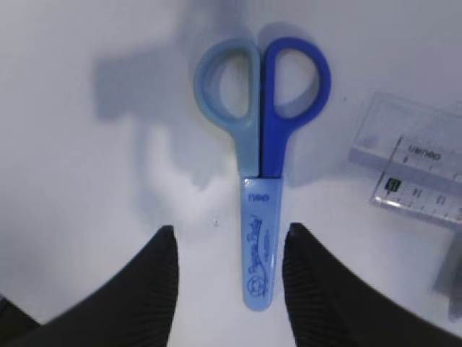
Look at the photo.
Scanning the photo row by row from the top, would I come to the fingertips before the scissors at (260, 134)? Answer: No.
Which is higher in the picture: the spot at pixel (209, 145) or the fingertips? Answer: The spot at pixel (209, 145).
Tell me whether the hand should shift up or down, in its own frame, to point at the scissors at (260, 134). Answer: Up.
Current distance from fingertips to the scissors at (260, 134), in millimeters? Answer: 45 mm.
